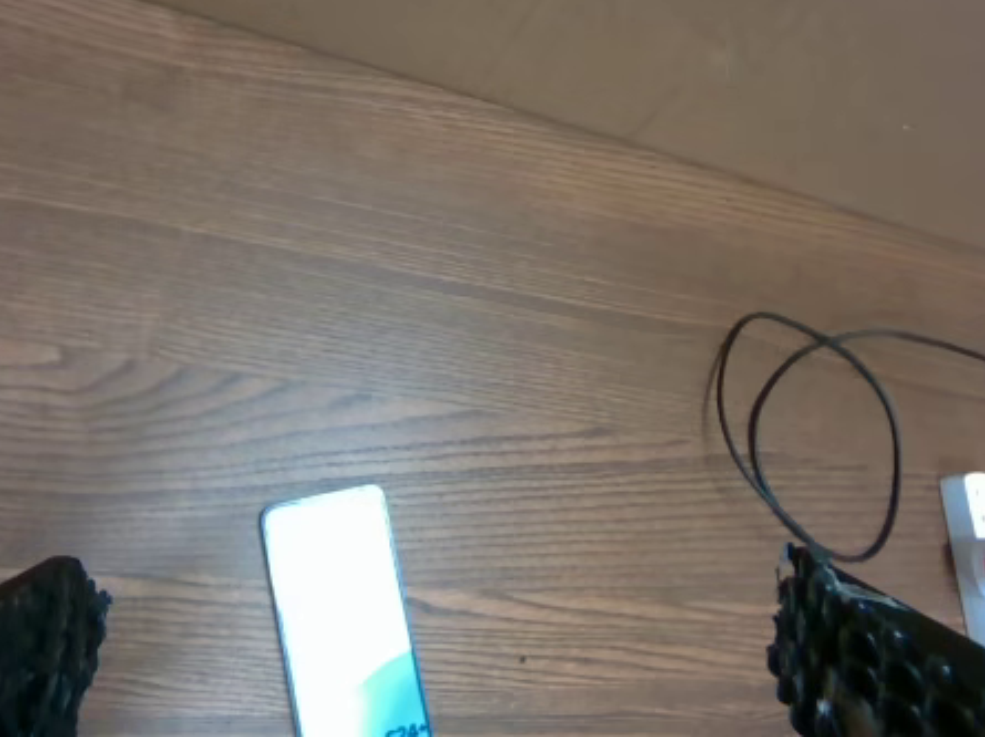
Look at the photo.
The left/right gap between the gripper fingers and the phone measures 0.066 m left.
